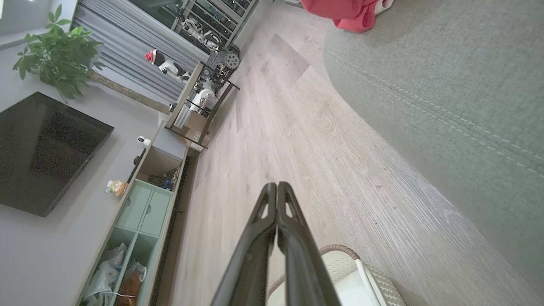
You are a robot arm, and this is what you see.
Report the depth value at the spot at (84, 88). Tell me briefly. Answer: 282 cm or so.
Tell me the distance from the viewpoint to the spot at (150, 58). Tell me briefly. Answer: Roughly 314 cm from the viewpoint.
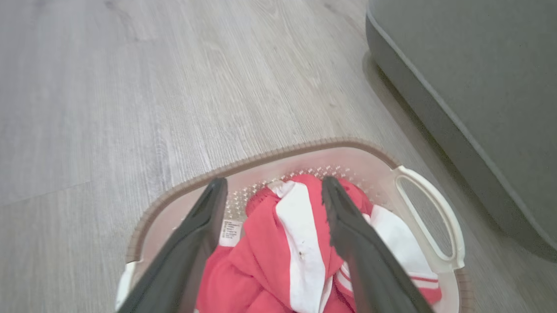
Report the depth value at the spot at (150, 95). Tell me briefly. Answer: 47 cm or so.
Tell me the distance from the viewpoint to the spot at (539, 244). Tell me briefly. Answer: Roughly 31 cm from the viewpoint.
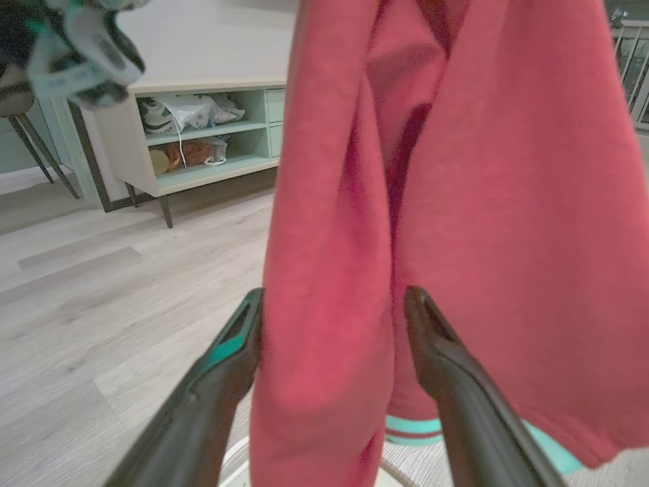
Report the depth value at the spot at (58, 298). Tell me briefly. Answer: 102 cm or so.
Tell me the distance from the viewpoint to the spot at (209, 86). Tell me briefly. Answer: Roughly 144 cm from the viewpoint.
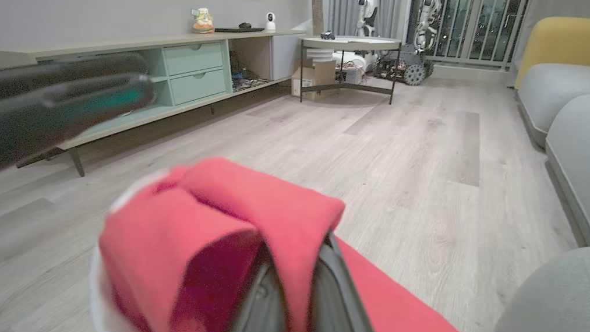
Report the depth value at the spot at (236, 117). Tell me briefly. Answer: 201 cm or so.
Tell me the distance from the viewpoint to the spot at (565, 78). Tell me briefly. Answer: Roughly 153 cm from the viewpoint.
